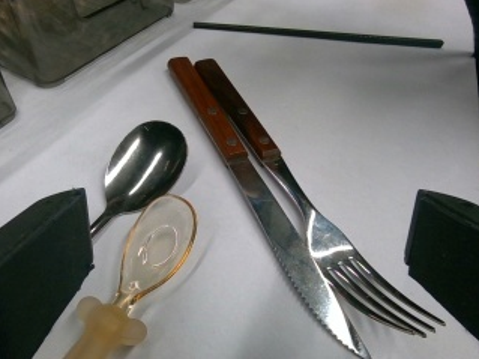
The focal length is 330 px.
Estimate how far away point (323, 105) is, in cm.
23.0
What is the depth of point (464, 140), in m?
0.222
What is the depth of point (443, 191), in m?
0.189
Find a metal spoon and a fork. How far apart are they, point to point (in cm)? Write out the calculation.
Metal spoon: at (147, 161), depth ~ 16.1 cm
Fork: at (355, 280), depth ~ 14.3 cm
Difference across the image ~ 10.9 cm
Depth difference = 16.1 - 14.3 = 1.8 cm
Total distance = sqrt(difference across the image**2 + depth difference**2) = sqrt(10.9**2 + 1.8**2) = 11.0 cm
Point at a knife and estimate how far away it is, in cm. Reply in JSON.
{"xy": [313, 287], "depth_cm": 13.9}
